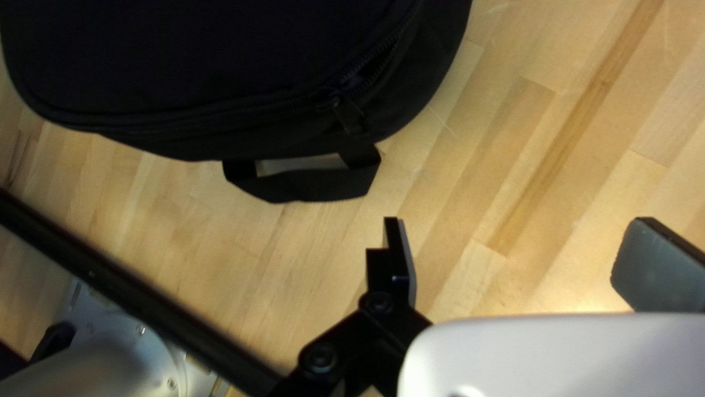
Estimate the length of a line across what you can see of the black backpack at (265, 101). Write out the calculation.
True size ≈ 24.0 cm
Edge pixels: (25, 101), (427, 101)
Size in pixels = 427 - 25 = 402 px
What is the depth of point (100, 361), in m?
0.303
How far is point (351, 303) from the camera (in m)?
0.315
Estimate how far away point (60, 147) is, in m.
0.370
